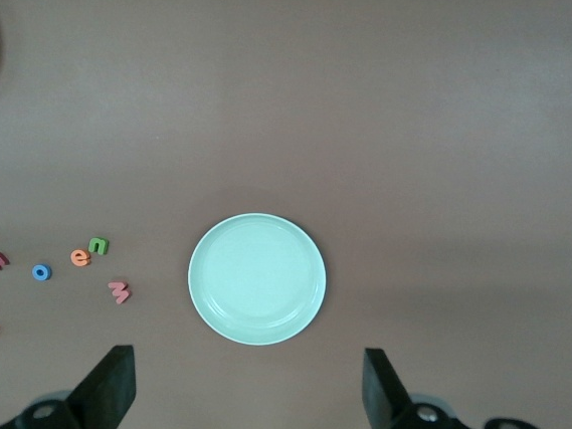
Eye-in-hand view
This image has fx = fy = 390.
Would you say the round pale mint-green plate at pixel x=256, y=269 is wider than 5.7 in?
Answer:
Yes.
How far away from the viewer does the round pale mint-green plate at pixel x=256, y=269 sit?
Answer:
Its depth is about 57.8 cm.
